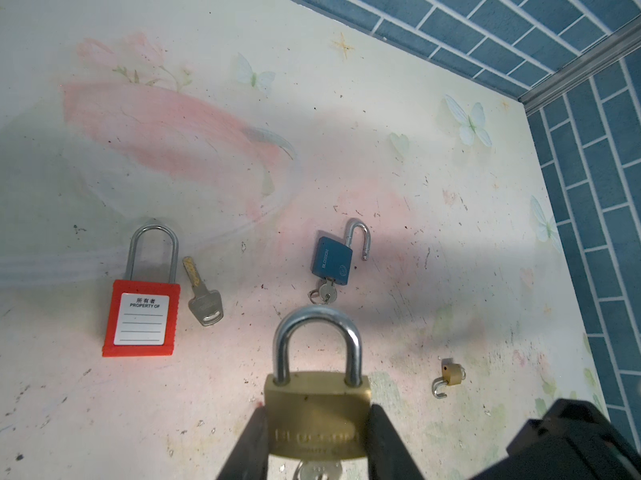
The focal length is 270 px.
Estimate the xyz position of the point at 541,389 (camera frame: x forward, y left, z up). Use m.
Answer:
(0.385, -0.324, -0.206)

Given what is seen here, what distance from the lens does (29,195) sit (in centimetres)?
17.8

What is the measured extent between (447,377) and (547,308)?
28.0 cm

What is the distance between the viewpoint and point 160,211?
0.696ft

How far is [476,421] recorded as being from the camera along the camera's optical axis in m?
0.310

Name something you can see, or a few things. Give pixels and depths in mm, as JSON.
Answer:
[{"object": "walls", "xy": [628, 187], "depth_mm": 505}, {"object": "white paper label", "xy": [141, 318], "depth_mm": 170}, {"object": "blue padlock", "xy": [330, 261], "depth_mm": 256}, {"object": "brass padlock", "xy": [318, 398], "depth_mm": 84}, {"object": "silver key", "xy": [205, 307], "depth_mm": 206}]

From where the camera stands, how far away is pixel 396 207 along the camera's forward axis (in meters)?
0.339

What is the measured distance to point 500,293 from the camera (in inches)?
15.59

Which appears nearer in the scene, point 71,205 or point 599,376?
point 71,205

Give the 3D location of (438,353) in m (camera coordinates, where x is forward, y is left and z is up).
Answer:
(0.308, -0.138, -0.125)

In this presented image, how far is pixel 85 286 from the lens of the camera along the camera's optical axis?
17.8cm

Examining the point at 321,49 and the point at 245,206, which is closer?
the point at 245,206

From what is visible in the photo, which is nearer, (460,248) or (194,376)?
(194,376)

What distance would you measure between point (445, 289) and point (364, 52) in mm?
315

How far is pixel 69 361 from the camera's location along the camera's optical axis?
0.535 ft

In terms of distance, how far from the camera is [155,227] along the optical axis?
20.1 centimetres

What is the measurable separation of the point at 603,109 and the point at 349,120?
0.549 metres

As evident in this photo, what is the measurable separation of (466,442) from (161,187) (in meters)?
0.398
